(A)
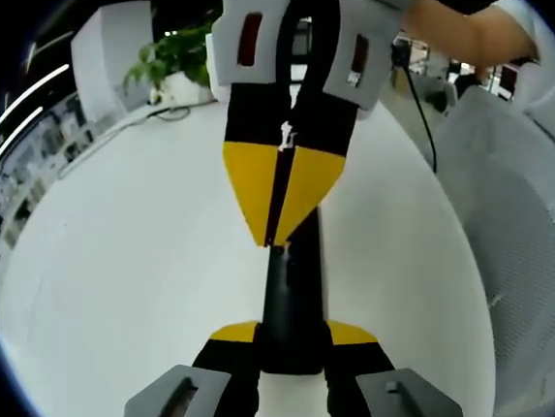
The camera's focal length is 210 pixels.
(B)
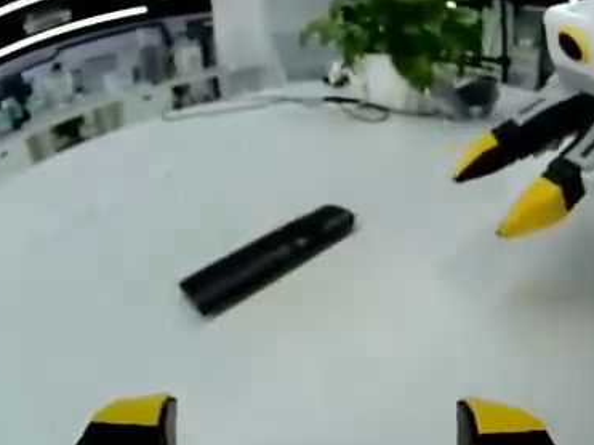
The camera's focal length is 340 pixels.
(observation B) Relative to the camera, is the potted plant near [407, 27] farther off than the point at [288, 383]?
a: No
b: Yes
b: Yes

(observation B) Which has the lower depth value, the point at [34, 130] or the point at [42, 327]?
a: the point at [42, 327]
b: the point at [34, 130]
a: the point at [42, 327]

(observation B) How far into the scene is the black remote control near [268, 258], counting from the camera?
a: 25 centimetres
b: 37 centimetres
a: 25 centimetres

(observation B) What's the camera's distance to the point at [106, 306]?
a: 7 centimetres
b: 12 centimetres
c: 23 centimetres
c: 23 centimetres

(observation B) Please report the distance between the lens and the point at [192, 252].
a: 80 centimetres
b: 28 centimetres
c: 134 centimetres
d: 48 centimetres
b: 28 centimetres

